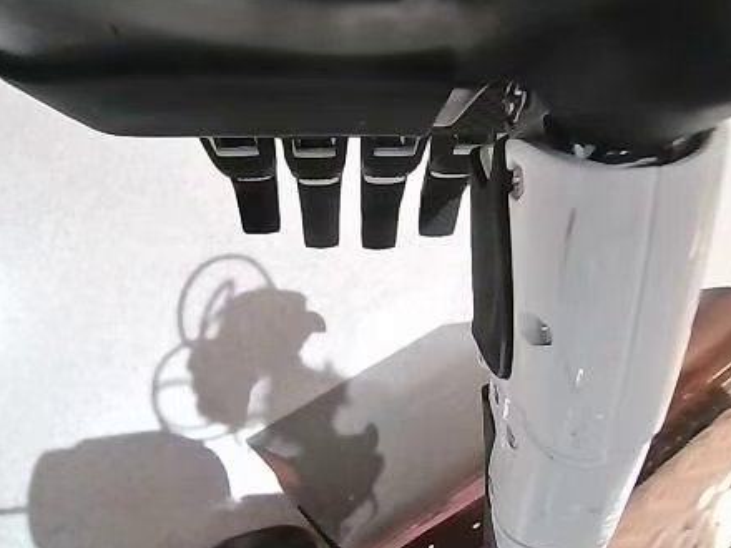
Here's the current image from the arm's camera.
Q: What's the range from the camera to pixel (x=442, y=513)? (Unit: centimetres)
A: That's 21.8 centimetres.
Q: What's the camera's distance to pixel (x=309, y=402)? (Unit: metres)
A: It's 0.538 metres away.
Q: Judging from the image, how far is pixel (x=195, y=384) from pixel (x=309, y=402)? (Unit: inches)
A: roughly 4.5 inches
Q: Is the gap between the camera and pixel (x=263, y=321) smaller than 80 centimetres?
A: yes
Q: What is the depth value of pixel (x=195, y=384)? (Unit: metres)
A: I'd estimate 0.518 metres.
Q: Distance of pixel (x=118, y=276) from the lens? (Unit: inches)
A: It's 20.9 inches away.
